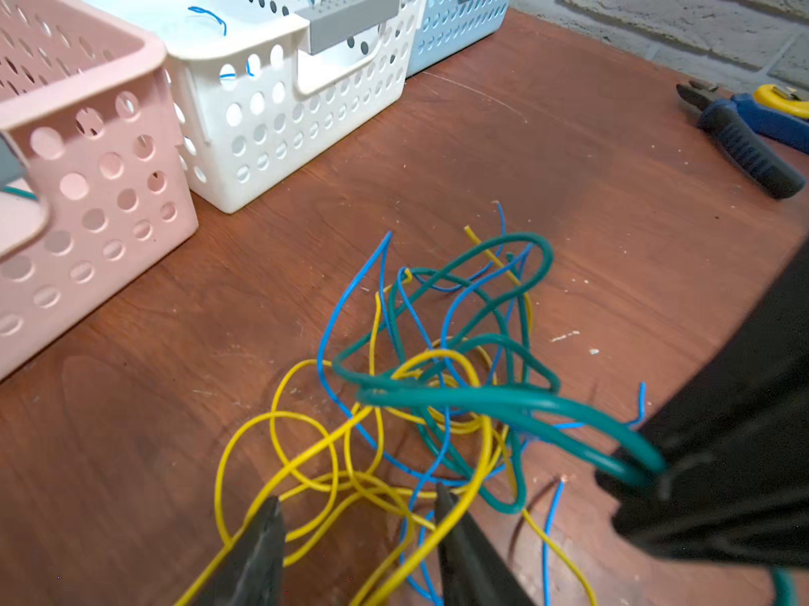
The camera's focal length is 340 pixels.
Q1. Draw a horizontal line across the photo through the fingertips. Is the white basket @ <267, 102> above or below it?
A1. above

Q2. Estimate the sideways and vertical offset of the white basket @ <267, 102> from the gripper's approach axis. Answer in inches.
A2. left: 1.9 inches, up: 3.9 inches

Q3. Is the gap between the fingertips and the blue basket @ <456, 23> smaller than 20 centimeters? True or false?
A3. false

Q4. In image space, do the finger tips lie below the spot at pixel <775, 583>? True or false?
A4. false

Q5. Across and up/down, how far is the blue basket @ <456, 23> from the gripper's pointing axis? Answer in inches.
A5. right: 3.4 inches, up: 6.6 inches

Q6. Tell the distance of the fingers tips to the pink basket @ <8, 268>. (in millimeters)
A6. 137 millimeters

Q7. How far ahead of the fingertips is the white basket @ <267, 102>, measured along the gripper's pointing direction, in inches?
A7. 5.2 inches

